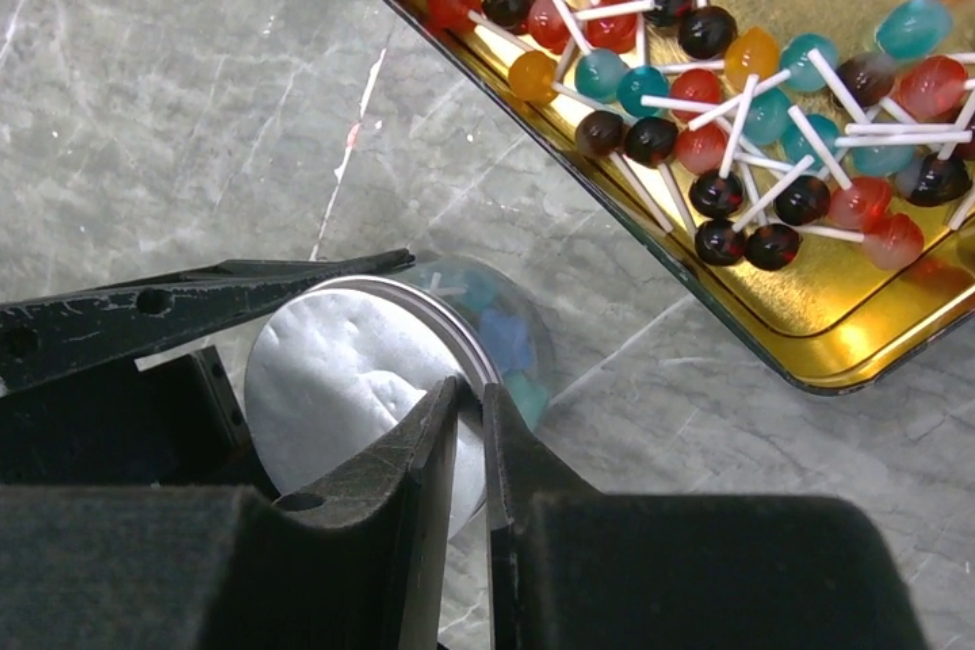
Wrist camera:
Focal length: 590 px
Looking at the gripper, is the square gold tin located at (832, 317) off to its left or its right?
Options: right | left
right

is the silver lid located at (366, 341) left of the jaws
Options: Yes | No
Yes

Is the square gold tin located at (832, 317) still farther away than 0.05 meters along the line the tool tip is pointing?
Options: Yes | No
No

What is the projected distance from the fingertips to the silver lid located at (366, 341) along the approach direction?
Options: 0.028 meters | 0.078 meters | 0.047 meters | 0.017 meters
0.017 meters

